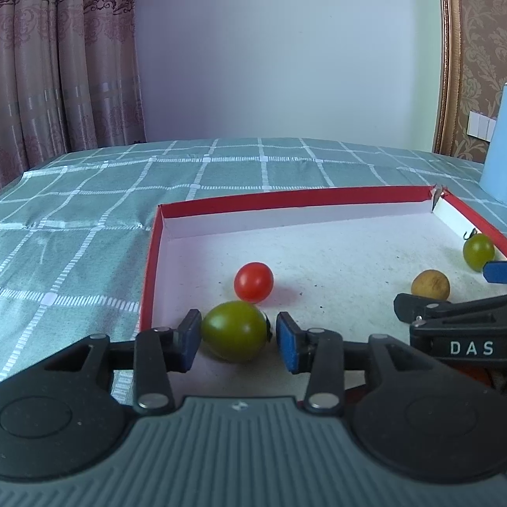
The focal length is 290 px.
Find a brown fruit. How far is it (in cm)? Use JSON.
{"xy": [432, 284], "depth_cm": 17.3}
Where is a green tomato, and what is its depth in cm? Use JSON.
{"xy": [235, 331], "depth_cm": 13.6}
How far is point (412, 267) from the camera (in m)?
0.223
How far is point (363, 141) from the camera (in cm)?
100.9
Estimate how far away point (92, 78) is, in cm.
91.9
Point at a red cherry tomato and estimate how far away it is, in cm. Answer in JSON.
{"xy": [254, 279], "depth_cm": 18.5}
